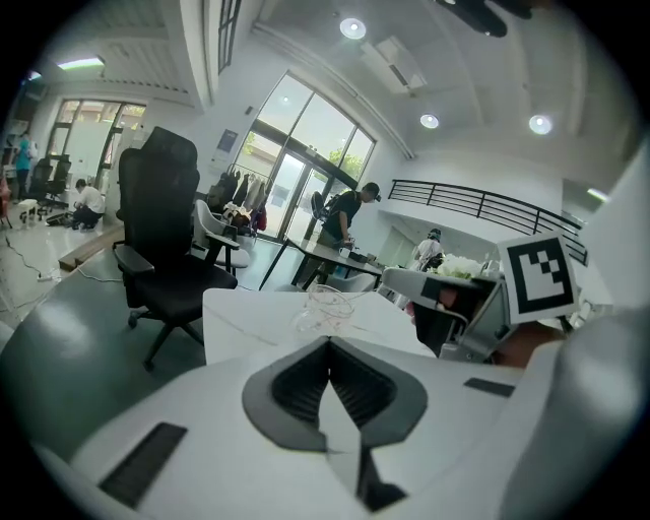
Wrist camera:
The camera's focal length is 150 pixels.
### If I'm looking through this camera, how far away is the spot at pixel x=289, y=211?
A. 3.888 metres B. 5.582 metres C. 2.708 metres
A.

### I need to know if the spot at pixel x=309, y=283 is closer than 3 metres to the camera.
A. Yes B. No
A.

